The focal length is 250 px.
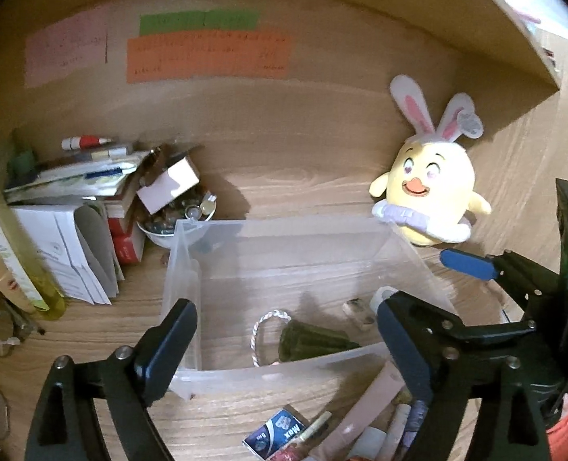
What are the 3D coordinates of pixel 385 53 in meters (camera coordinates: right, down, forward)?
(0.154, -0.270, 0.282)

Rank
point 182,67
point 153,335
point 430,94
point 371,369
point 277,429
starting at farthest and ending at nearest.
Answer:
point 430,94, point 182,67, point 371,369, point 277,429, point 153,335

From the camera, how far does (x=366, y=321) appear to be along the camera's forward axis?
0.248 meters

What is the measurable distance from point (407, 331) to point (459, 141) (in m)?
0.417

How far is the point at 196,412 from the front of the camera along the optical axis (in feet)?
0.541

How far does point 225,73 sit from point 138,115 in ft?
0.414

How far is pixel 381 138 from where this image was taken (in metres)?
0.383

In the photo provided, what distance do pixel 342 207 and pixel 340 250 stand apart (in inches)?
6.11

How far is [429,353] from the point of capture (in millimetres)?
65

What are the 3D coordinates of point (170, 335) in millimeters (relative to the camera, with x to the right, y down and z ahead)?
(-41, 38, 78)

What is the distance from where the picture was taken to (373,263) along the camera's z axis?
0.338 metres

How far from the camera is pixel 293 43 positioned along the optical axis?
0.255 metres

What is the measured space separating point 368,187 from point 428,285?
0.851 feet

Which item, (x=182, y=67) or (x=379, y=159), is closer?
(x=182, y=67)

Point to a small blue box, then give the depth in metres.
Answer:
(277, 433), 0.154 metres

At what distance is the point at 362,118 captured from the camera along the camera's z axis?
1.151ft

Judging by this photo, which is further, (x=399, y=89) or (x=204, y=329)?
(x=399, y=89)

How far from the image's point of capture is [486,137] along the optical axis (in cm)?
28.9
